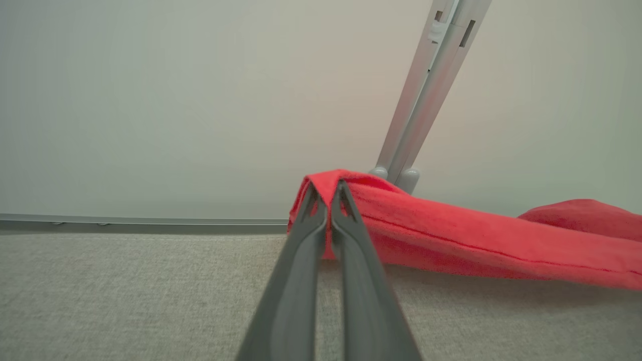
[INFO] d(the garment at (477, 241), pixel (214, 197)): 45.3cm
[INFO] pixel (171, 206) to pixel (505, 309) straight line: 50.9cm
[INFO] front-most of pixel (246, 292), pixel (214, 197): pixel (246, 292)
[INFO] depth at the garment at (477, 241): 12.4cm
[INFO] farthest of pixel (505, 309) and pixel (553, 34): pixel (553, 34)
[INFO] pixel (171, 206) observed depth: 45.9cm
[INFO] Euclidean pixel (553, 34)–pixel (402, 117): 23.9cm
